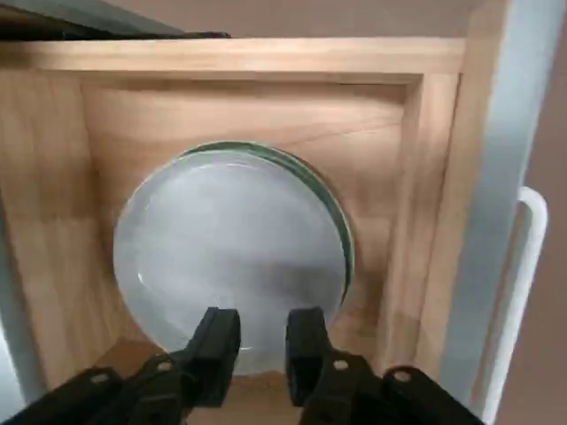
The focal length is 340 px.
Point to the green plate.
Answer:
(342, 230)

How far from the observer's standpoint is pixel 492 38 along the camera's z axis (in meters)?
0.12

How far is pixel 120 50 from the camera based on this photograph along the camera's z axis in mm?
182

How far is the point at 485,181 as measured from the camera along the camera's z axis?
0.12 meters

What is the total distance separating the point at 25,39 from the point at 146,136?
3.78 inches

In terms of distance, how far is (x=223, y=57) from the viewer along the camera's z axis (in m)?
0.17

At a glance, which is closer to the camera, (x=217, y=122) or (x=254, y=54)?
(x=254, y=54)

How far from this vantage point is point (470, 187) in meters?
0.13

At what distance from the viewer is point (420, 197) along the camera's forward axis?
175 millimetres

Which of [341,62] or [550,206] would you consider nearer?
[341,62]

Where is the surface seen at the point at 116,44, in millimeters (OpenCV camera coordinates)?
(-91, -92, 181)

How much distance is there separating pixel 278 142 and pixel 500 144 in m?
0.17

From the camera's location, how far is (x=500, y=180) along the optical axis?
12.1 cm

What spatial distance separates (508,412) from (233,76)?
56.9cm

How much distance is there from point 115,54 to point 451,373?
0.23 metres

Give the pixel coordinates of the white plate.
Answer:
(229, 257)

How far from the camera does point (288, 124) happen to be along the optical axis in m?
0.26

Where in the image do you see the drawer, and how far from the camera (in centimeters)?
(443, 176), 16.6 centimeters

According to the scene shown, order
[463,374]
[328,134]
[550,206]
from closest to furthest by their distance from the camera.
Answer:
[463,374] < [328,134] < [550,206]

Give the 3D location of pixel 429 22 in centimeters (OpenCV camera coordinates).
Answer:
(15.3, -20.7, 36.3)
